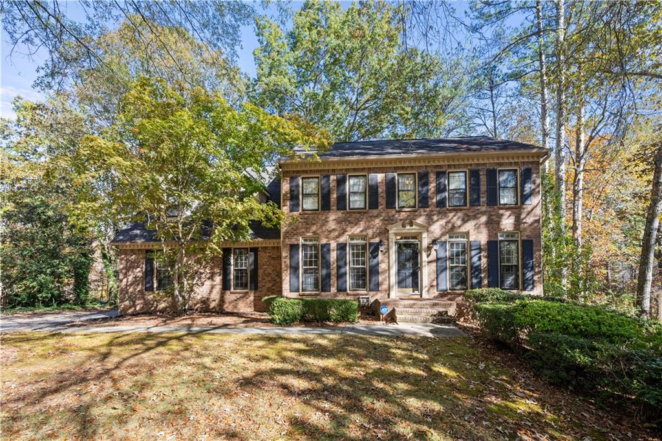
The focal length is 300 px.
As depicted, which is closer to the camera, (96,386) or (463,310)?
(96,386)

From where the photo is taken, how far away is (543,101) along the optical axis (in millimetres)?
12297

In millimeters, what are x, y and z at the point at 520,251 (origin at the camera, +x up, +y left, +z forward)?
(-1185, -7170, 11430)

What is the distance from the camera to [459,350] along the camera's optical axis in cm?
716

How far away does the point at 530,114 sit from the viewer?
61.5 feet

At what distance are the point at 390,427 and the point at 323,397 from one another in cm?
119

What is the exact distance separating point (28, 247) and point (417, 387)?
789 inches

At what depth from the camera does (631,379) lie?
440 centimetres

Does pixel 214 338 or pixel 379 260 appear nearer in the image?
pixel 214 338

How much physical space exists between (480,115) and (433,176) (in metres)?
10.9

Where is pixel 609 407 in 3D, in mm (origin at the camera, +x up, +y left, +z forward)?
(-2987, -4442, 4828)

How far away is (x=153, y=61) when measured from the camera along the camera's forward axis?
13.4ft

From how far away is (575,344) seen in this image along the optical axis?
5.38 m

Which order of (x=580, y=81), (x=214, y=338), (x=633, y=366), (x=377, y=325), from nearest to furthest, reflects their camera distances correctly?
(x=633, y=366) → (x=580, y=81) → (x=214, y=338) → (x=377, y=325)

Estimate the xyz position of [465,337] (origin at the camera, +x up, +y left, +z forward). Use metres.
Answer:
(-3.17, -3.65, 8.23)

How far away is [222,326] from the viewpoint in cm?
923

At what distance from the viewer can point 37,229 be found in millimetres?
15812

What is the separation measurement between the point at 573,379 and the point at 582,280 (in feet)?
23.8

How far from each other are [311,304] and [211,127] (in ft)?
22.0

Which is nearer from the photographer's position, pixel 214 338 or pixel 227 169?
pixel 214 338

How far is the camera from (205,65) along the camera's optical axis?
5.12 metres

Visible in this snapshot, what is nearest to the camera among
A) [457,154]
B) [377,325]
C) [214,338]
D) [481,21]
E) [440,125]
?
[481,21]

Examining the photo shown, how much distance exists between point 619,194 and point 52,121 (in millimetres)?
29132
